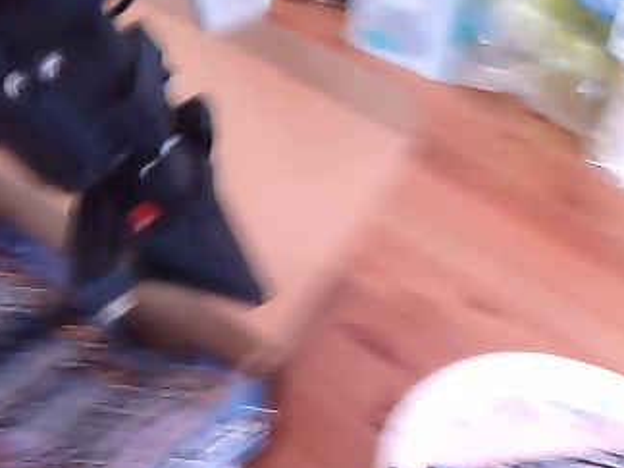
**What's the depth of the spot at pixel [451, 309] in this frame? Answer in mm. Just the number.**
599

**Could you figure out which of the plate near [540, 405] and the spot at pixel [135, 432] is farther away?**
plate near [540, 405]

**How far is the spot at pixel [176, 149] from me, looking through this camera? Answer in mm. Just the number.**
311

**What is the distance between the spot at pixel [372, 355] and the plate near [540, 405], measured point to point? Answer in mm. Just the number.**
113

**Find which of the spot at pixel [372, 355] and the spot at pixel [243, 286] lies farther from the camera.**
spot at pixel [372, 355]

